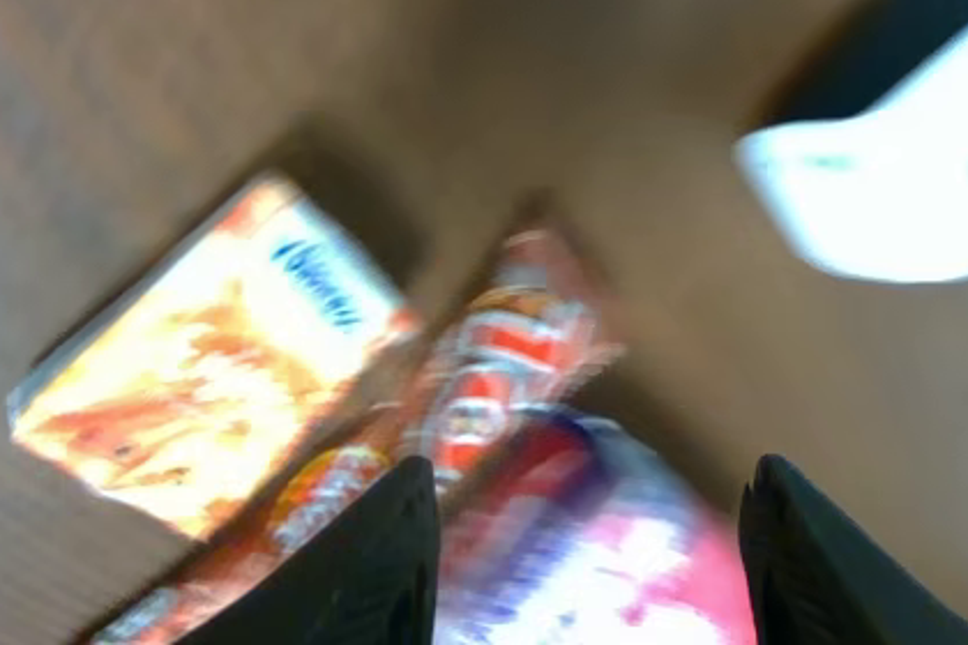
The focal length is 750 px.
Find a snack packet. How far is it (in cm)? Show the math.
Pixel: (171, 404)
Edges: (90, 485), (343, 232)
Size in pixels = sqrt((343 - 90)^2 + (485 - 232)^2) = 358 px
Actual size ≈ 7.7 cm
Depth = focal length * actual size / size in pixels = 750 * 7.7 / 358 = 16.1 cm
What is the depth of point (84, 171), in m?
0.171
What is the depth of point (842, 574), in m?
0.063
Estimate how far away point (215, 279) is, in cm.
16.4
